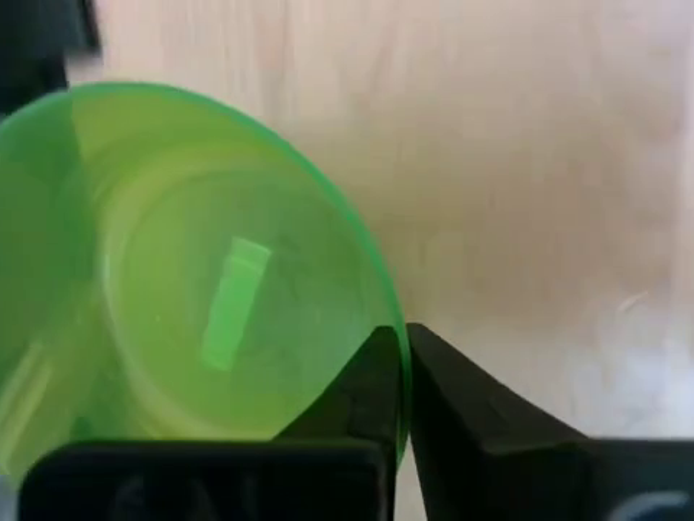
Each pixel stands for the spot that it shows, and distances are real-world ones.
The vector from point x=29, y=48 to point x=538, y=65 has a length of 0.177 m.
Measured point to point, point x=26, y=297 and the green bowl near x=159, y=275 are 0.037 m apart.
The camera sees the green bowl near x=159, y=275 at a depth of 0.144 m.
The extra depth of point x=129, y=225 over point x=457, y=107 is 0.023 m.
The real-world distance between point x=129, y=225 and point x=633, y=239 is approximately 0.136 m.
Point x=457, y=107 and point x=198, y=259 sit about 0.086 m from each other.
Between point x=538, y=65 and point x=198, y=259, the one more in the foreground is point x=538, y=65.
